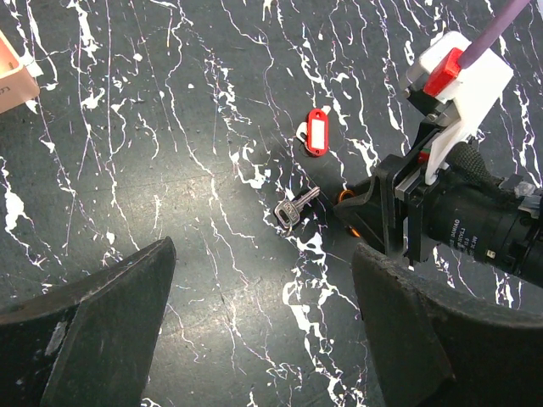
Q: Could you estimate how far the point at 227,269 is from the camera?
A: 291 mm
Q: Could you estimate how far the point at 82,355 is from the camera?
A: 75 mm
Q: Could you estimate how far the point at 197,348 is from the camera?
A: 275 mm
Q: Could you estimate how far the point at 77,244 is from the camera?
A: 251 mm
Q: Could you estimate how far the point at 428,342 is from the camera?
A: 78 mm
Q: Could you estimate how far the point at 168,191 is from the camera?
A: 279 mm
